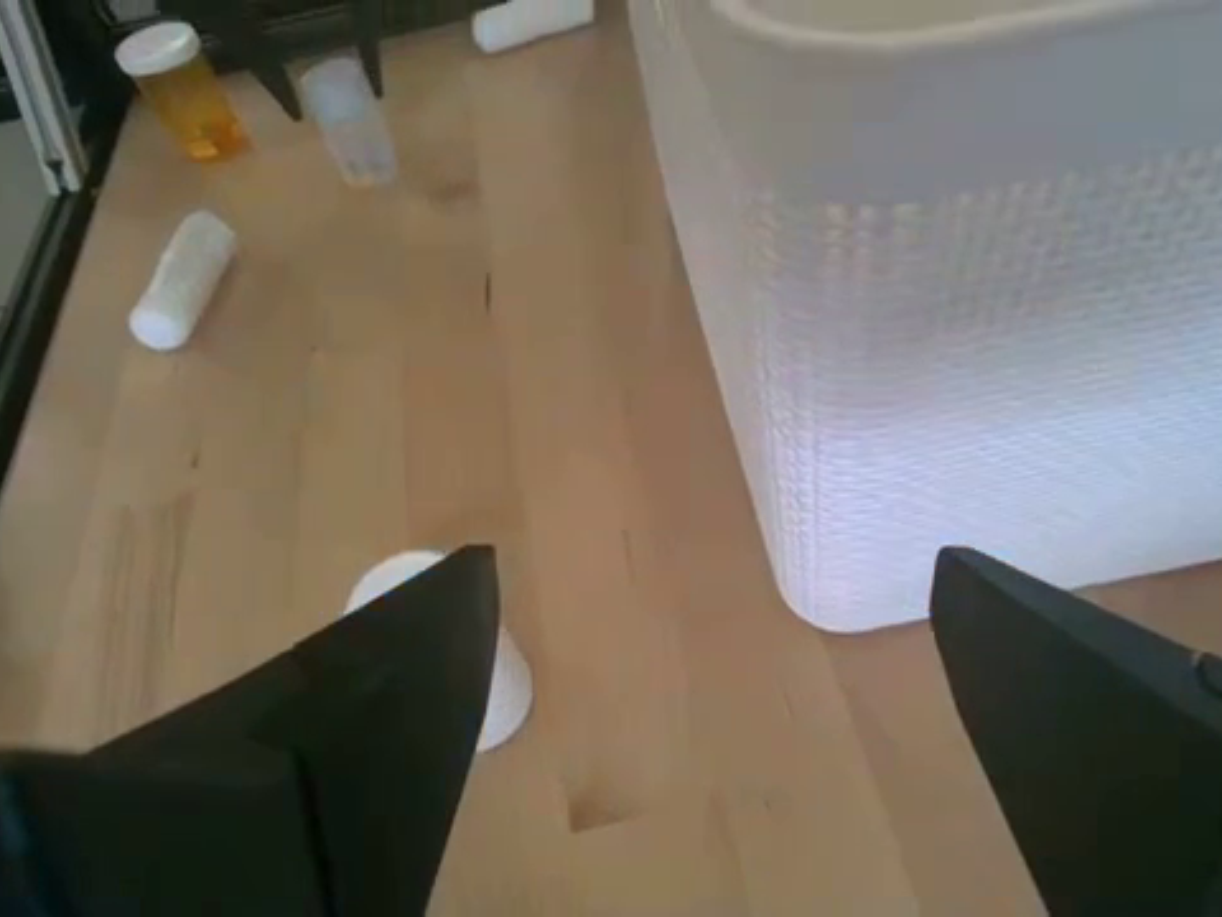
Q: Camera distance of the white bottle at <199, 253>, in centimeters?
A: ~42.0 centimeters
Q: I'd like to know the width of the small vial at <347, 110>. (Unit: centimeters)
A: ~3.5 centimeters
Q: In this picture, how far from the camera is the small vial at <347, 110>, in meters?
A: ~0.442 meters
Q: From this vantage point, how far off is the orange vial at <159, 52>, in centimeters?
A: ~46.5 centimeters
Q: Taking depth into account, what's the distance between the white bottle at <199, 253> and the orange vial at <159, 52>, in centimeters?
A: ~14.3 centimeters
